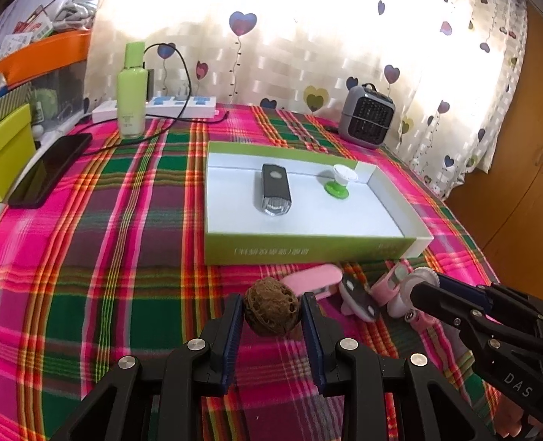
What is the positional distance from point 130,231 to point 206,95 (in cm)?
44.7

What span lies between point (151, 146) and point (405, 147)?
0.768 m

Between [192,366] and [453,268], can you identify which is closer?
[192,366]

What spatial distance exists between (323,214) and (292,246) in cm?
9.3

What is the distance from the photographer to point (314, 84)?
1.795 ft

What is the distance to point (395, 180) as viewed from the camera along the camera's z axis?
395 mm

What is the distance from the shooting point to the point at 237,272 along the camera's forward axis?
17.5 cm

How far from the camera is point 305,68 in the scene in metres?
0.511

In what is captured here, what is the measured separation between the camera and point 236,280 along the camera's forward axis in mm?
170

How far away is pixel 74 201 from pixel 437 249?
454 mm

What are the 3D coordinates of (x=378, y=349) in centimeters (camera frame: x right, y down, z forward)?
(8.5, 9.9, 14.8)

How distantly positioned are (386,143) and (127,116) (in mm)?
714

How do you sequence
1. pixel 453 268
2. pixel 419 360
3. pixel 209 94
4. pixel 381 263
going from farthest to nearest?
pixel 209 94
pixel 453 268
pixel 381 263
pixel 419 360

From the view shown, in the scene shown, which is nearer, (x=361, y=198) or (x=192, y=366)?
(x=192, y=366)

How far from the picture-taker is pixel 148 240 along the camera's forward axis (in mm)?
177

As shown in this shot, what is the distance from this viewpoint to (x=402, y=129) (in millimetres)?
662

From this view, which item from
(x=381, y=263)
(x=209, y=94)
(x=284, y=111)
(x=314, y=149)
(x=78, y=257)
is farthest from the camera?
(x=284, y=111)

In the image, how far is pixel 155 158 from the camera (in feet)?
0.873

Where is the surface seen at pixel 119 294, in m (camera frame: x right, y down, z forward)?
(-0.109, 0.051, 0.137)

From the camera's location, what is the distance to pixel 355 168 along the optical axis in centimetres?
31.3

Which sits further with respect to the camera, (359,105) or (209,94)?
(209,94)

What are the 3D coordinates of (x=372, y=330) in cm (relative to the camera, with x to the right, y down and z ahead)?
(8.2, 8.7, 16.1)

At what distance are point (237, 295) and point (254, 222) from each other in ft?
0.378
